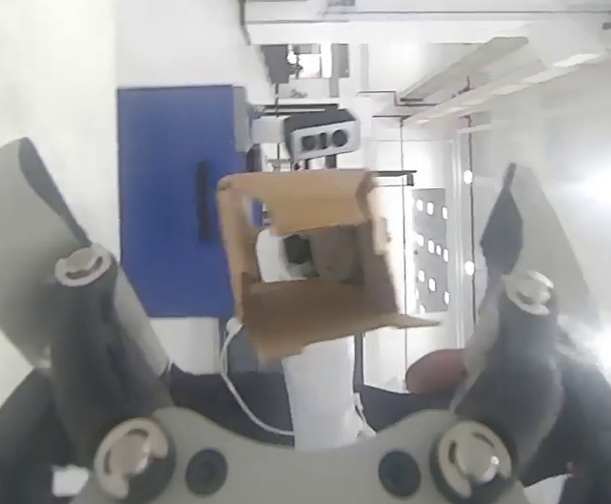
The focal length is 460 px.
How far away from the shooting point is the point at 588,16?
17.387ft

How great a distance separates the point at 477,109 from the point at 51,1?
27.128 feet

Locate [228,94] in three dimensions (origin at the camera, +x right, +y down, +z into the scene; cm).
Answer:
(-13.1, -26.6, 74.7)

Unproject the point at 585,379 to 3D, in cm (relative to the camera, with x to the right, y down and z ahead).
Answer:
(4.7, 2.2, 8.1)

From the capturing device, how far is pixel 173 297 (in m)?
0.815

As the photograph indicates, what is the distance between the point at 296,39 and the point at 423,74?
2613mm

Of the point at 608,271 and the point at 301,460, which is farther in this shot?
the point at 608,271

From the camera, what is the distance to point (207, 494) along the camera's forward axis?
0.209ft

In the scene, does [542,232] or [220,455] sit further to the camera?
[542,232]

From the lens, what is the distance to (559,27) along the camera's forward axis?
540.3 cm

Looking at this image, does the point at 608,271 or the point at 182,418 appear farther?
the point at 608,271

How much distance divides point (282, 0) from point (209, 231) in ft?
20.840

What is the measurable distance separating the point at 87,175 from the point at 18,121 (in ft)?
0.488

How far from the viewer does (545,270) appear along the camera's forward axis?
95 millimetres

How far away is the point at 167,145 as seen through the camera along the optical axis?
0.751m

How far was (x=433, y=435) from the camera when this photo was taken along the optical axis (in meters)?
0.069

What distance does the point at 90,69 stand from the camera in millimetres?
526

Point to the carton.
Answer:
[314,264]
